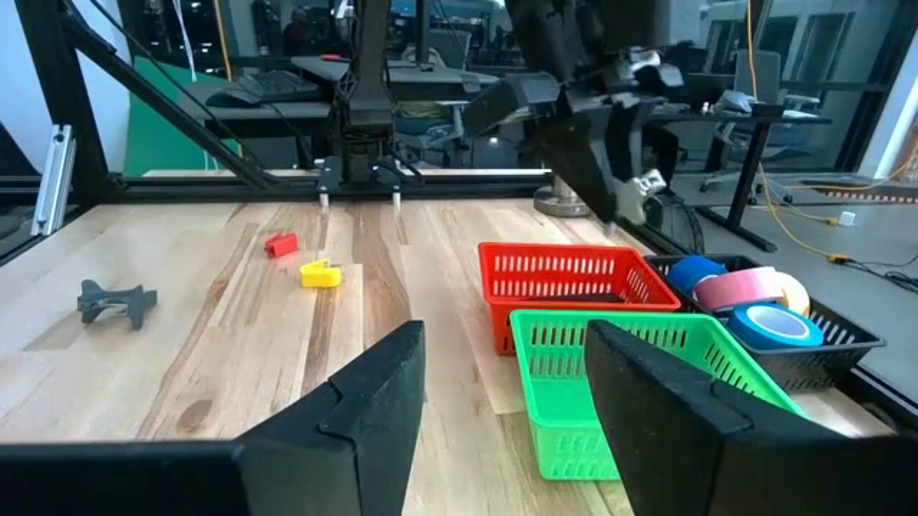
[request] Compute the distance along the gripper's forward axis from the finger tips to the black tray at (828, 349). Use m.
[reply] Around 0.187 meters forward.
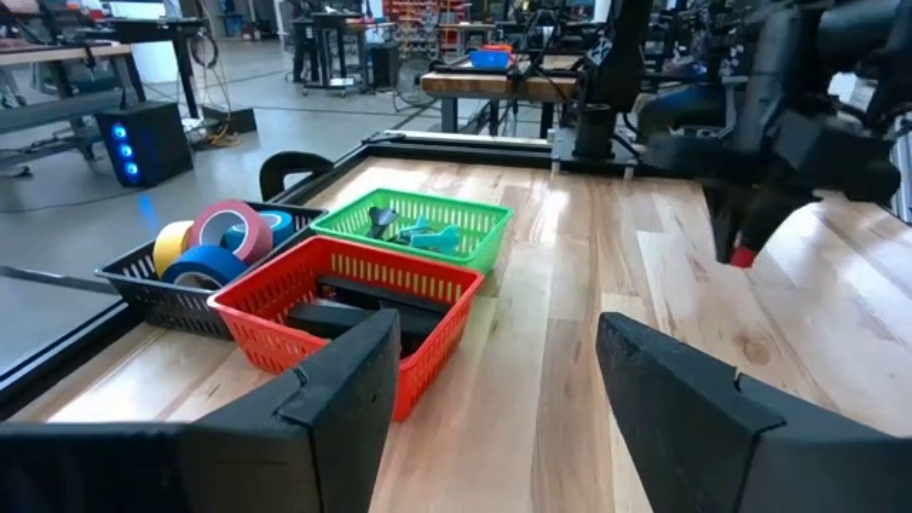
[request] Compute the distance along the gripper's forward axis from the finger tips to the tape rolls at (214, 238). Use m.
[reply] Around 0.262 meters forward.
